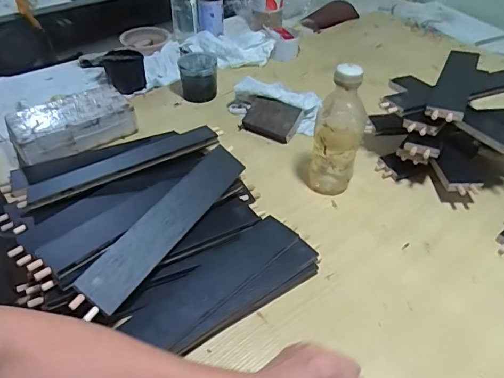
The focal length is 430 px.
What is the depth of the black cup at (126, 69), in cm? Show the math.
Edges: (123, 48), (123, 94)
Actual span ≈ 10.3 cm
Span in the image = 94 − 48 = 46 px
Depth = focal length × actual span / span in the image = 430 × 10.3 / 46 = 96.3 cm
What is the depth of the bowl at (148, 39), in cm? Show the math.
Edges: (122, 44), (170, 34)
Actual span ≈ 12.9 cm
Span in the image = √((170 − 122)² + (44 − 34)²) = 49 px
Depth = focal length × actual span / span in the image = 430 × 12.9 / 49 = 113.2 cm
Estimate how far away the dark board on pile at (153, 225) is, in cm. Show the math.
Edges: (89, 300), (234, 156)
Actual span ≈ 27.0 cm
Span in the image = √((234 − 89)² + (300 − 156)²) = 204 px
Depth = focal length × actual span / span in the image = 430 × 27.0 / 204 = 56.9 cm
